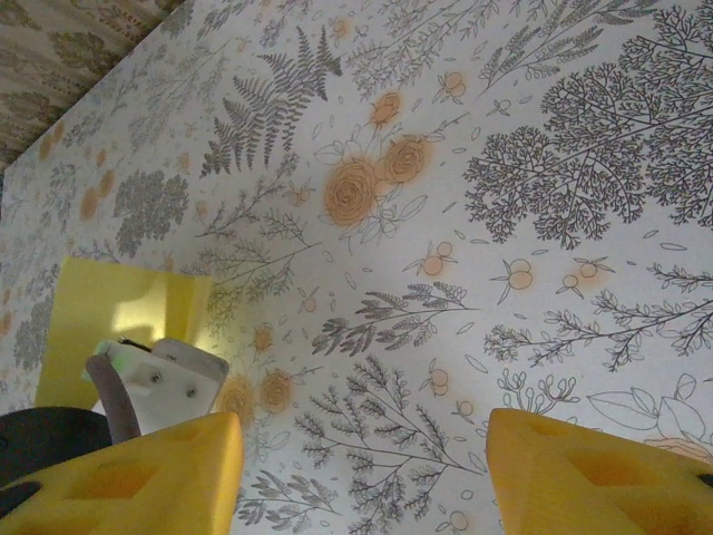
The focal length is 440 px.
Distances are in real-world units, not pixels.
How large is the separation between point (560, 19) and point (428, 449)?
0.232 meters

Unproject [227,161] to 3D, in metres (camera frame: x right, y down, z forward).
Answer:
(-0.108, -0.087, 0.356)

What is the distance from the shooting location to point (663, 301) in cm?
18.0

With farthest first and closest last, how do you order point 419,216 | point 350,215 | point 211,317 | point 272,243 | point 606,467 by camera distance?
point 211,317, point 272,243, point 350,215, point 419,216, point 606,467

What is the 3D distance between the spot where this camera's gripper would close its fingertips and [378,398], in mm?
161

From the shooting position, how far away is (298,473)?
274 millimetres

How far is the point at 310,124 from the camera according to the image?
30.9 centimetres

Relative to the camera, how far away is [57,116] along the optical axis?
1.958 ft

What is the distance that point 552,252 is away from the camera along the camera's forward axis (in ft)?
0.680

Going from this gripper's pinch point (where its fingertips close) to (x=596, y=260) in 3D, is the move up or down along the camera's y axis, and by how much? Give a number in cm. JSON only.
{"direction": "up", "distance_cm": 3.9}

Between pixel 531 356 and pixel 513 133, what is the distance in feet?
0.373

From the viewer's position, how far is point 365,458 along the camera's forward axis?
0.249 m

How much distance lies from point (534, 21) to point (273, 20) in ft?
0.699

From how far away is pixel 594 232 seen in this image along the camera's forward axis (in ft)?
0.650

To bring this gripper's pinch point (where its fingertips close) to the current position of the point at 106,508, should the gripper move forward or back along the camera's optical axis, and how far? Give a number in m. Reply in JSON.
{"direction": "back", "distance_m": 0.036}

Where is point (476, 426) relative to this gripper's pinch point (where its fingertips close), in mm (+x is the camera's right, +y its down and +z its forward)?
(57, 44, 123)

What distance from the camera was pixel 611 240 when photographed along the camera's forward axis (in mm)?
194

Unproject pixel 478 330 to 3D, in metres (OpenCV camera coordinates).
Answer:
(0.061, 0.032, 0.222)

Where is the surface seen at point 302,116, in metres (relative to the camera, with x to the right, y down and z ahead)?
(-0.042, -0.109, 0.315)

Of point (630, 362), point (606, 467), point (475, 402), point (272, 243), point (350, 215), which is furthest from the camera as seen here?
point (272, 243)

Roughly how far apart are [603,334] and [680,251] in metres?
0.046

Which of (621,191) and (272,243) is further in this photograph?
(272,243)

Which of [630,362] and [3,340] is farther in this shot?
[3,340]

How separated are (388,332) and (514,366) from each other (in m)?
0.072

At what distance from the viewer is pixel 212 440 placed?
0.253ft

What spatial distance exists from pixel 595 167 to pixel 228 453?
0.197m

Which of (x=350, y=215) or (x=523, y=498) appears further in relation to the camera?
(x=350, y=215)
